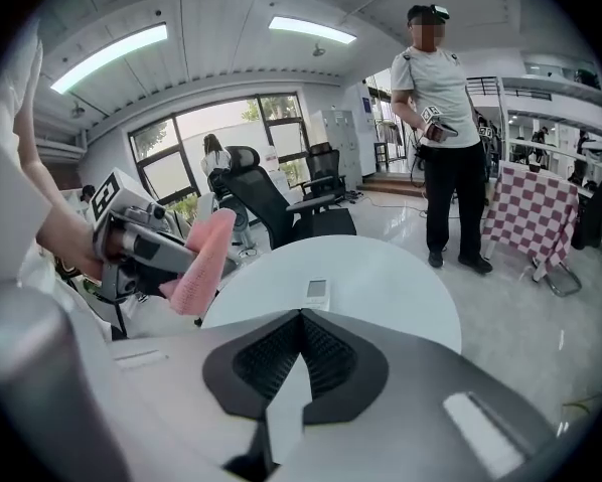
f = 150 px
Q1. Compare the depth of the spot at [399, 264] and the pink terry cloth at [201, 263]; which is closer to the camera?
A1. the pink terry cloth at [201, 263]

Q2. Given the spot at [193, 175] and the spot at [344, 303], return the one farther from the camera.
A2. the spot at [193, 175]

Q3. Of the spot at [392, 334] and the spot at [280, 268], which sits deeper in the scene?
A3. the spot at [280, 268]

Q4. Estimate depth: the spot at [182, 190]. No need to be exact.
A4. 2443 mm

